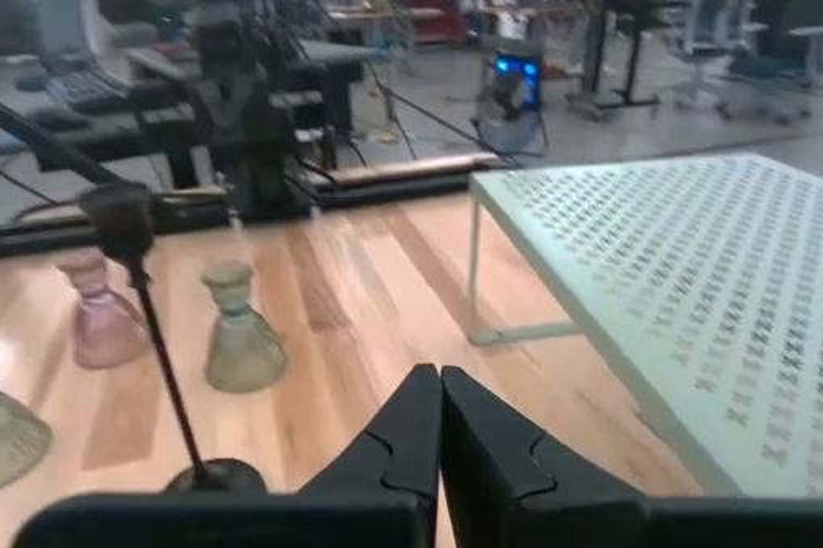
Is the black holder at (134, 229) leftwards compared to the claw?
yes
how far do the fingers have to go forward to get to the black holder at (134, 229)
about 0.124m
